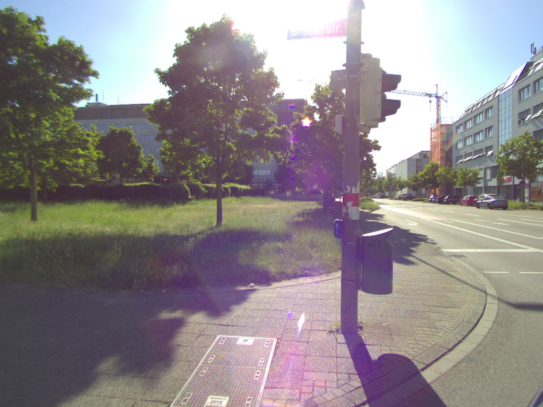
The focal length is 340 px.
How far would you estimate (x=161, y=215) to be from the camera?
20.9 metres

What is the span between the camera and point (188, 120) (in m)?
14.5

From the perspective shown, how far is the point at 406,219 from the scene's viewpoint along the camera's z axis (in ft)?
72.3

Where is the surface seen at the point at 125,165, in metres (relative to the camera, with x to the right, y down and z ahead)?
(-18.13, -4.53, 44.01)

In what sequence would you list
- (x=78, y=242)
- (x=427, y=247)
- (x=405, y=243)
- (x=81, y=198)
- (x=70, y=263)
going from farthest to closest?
1. (x=81, y=198)
2. (x=405, y=243)
3. (x=427, y=247)
4. (x=78, y=242)
5. (x=70, y=263)

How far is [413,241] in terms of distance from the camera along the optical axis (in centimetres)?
1123

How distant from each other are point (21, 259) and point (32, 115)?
50.5 ft

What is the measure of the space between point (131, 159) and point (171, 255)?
38.6 metres

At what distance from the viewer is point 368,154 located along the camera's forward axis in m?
23.4

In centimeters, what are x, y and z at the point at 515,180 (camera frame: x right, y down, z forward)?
(3959, -362, 5390)

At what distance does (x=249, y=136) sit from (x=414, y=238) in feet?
26.0

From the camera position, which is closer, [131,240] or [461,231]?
[131,240]

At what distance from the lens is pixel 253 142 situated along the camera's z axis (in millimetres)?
15292

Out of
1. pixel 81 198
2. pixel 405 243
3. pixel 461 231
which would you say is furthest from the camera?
pixel 81 198

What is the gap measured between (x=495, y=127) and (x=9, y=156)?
228ft

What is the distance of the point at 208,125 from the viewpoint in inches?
590

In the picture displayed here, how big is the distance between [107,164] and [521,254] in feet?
138

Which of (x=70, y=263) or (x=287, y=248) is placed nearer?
(x=70, y=263)

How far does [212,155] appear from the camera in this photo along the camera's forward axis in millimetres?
16931

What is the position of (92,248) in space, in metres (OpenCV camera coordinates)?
(-3.89, 0.94, 7.77)

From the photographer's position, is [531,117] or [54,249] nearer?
[54,249]

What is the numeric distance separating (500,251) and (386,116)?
8221 mm

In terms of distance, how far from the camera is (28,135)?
14958mm
